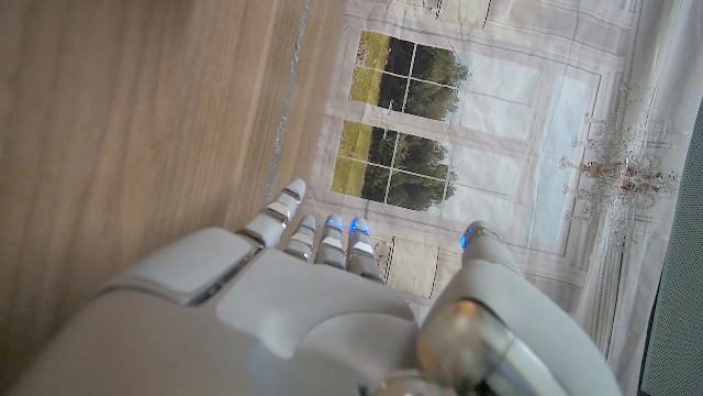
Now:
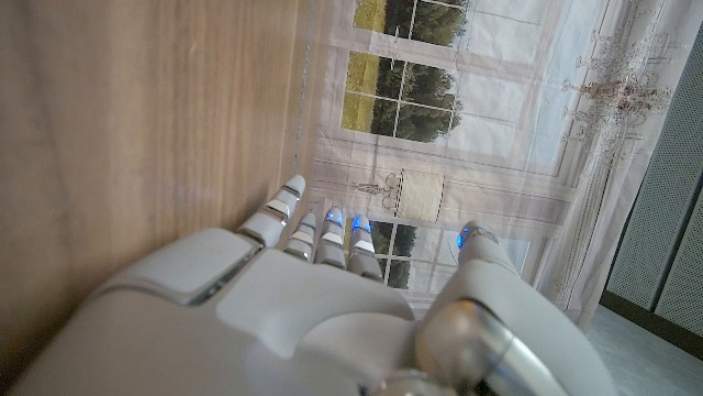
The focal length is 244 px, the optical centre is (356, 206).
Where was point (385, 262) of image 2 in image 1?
hidden
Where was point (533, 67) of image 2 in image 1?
[527, 144]
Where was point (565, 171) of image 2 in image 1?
[572, 250]
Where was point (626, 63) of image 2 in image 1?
[624, 145]
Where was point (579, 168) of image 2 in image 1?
[588, 249]
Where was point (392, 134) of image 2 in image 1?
[383, 200]
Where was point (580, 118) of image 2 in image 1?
[582, 196]
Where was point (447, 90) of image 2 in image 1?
[440, 161]
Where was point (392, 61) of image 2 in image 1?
[385, 131]
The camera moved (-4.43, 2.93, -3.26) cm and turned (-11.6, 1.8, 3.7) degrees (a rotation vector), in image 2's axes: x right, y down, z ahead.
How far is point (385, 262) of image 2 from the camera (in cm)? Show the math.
Same point in image 1: hidden, so can't triangulate
Depth: about 64.1 cm
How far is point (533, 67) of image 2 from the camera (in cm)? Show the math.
Same point in image 1: (527, 144)
Lens distortion: small, but non-square pixels can throw off triangulation
Depth: about 56.2 cm
